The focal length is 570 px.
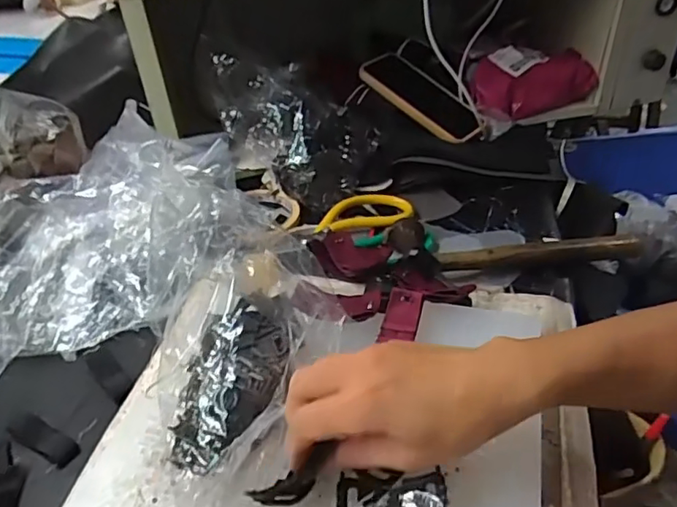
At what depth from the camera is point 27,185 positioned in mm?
447

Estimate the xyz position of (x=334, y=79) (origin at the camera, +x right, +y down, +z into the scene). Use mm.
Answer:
(-5, -234, 771)

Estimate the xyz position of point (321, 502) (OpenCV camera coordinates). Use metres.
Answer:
(-0.009, 0.138, 0.317)

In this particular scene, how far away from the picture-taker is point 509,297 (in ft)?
1.514

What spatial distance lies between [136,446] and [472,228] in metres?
0.376

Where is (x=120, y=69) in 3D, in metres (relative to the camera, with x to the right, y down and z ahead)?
(-0.301, -0.256, 0.811)

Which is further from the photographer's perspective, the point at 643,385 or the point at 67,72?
the point at 67,72

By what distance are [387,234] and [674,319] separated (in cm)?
27.1

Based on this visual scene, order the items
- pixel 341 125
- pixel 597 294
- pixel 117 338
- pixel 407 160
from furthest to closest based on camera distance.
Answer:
1. pixel 341 125
2. pixel 407 160
3. pixel 597 294
4. pixel 117 338

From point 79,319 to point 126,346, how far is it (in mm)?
47

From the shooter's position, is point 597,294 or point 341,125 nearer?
point 597,294

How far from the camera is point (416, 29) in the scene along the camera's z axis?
0.747 m

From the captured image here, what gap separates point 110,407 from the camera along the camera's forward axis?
1.447 feet

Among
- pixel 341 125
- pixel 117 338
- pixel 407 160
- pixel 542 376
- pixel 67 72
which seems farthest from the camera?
pixel 67 72

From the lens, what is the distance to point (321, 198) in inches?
24.28

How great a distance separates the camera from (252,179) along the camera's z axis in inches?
26.74

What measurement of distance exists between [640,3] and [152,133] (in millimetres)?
600

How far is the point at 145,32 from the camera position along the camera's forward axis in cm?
57.0

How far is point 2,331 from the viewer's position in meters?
0.464

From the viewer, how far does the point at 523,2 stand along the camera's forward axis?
0.792m

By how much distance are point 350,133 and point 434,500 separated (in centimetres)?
44.7

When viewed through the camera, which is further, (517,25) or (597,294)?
(517,25)

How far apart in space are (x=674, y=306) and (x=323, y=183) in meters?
0.367
